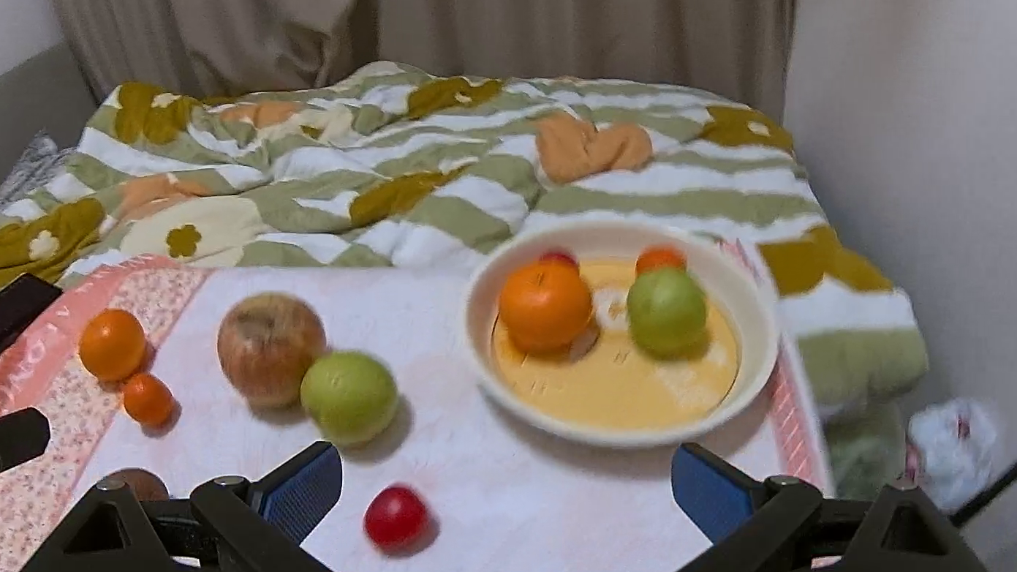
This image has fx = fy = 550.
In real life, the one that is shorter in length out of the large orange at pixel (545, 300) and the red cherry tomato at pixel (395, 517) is the red cherry tomato.
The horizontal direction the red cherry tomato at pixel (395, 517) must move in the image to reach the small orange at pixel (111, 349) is left.
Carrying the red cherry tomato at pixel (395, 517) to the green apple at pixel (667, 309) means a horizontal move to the right in the frame.
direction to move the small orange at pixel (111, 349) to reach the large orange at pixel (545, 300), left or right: right
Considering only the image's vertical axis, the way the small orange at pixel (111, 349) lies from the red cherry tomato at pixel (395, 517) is up.
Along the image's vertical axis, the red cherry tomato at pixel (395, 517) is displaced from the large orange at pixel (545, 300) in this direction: down.
